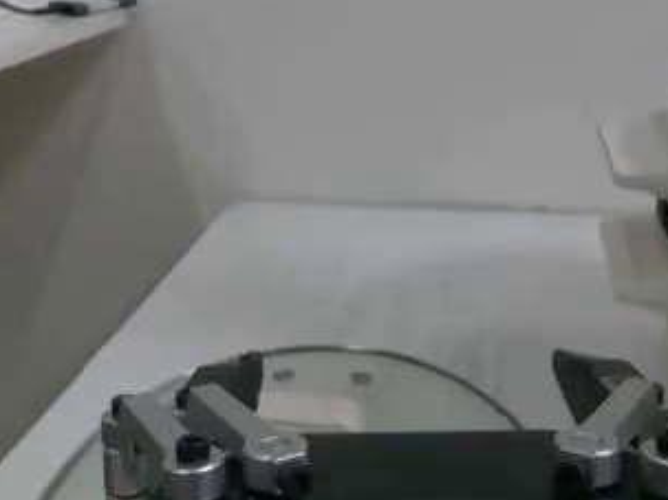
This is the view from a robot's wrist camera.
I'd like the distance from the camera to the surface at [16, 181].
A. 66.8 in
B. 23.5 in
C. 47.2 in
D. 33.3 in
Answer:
D
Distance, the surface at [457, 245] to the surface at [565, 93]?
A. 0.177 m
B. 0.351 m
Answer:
A
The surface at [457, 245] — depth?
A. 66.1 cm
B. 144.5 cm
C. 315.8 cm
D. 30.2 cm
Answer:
A
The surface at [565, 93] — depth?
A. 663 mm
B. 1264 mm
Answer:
A
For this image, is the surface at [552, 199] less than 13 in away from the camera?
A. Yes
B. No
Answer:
B
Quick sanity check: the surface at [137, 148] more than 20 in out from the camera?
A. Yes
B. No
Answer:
A
